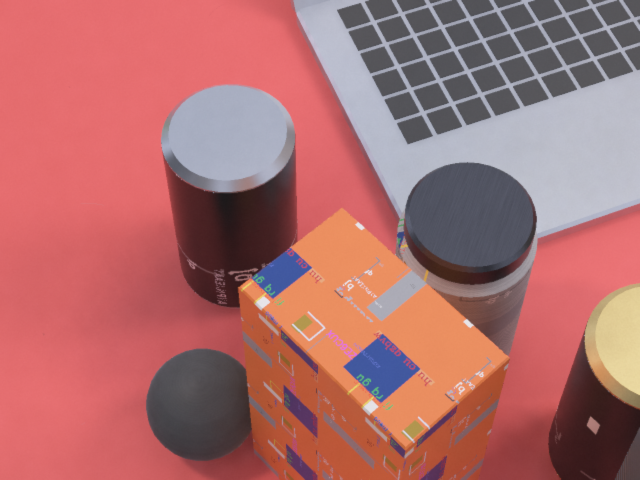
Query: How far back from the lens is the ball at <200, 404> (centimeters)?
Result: 66.5
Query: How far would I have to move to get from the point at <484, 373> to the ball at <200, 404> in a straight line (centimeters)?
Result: 17.6
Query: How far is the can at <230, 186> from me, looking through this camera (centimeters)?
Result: 65.4
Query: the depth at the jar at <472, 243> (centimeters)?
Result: 63.3
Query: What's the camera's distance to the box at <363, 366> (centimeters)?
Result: 54.5
